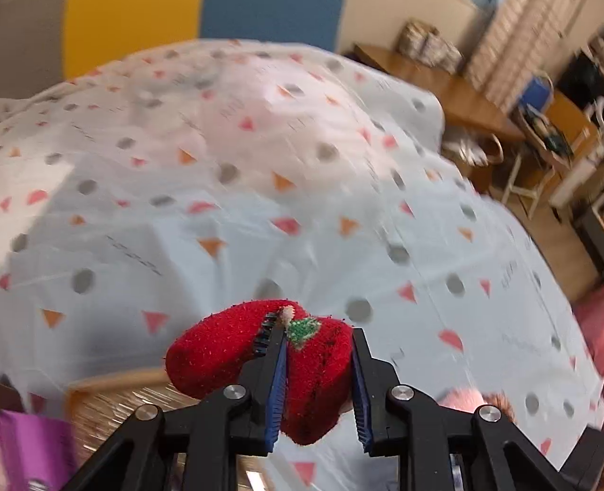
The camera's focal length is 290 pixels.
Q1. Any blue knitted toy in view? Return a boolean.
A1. false

